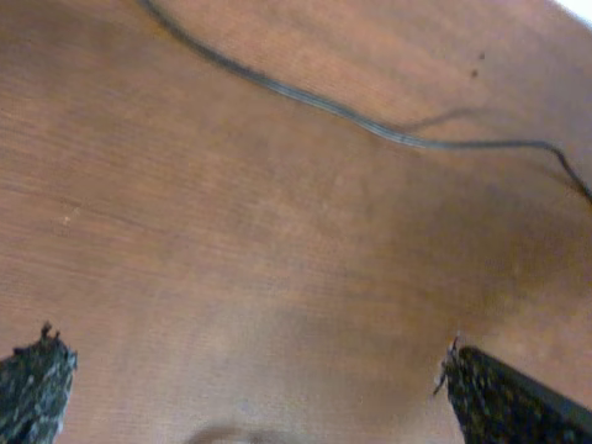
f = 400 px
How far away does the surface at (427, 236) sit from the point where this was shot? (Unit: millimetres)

Around 243 millimetres.

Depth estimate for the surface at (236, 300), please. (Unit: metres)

Roughly 0.19 metres from the viewpoint.

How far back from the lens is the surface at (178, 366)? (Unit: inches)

It's about 7 inches away.

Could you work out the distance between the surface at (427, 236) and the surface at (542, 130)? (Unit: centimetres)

Close to 13 centimetres.

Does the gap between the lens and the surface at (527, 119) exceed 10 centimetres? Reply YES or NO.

YES

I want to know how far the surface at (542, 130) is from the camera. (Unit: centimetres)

29 centimetres from the camera.

